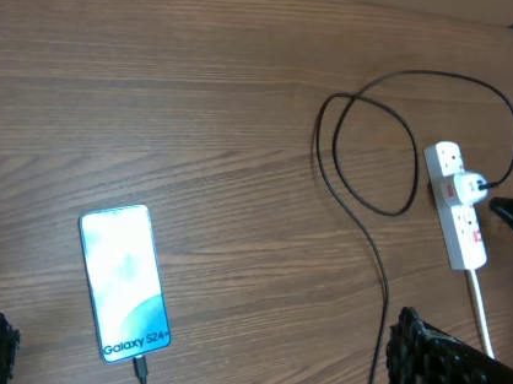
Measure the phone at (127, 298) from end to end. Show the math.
Real size ~ 15.7 cm
Endpoints: (111, 208), (137, 354)
Size in pixels = sqrt((137 - 111)**2 + (354 - 208)**2) = 148 px
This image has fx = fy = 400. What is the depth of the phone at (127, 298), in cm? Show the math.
Depth = focal length * real size / size in pixels = 400 * 15.7 / 148 = 42.4 cm
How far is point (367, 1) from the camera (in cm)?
67.3
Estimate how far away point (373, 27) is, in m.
0.669
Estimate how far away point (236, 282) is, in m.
0.487
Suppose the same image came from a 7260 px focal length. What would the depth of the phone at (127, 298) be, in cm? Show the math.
Depth = focal length * real size / size in pixels = 7260 * 15.7 / 148 = 770.1 cm
